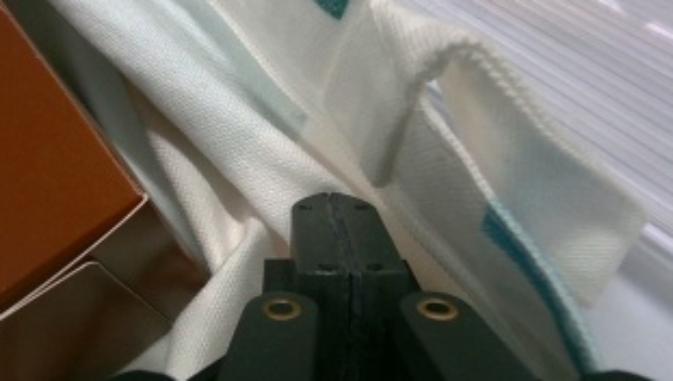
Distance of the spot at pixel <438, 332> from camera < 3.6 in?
yes
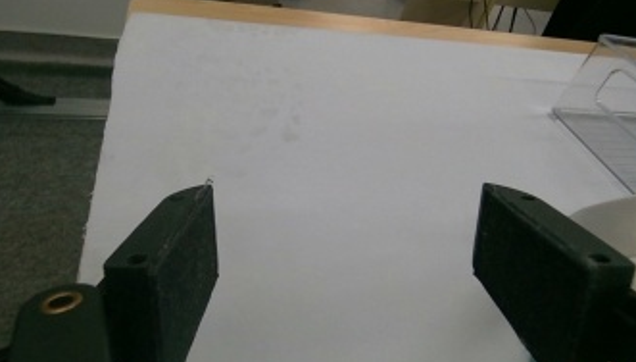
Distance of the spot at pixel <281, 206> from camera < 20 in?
yes
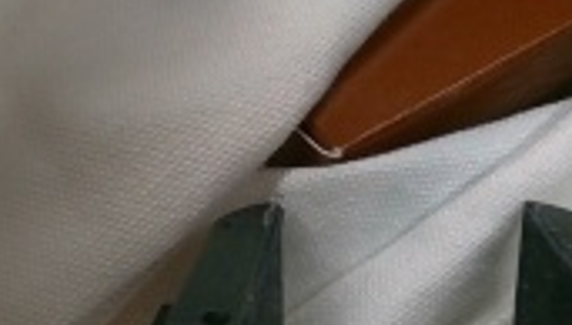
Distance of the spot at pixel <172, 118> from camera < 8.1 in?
yes
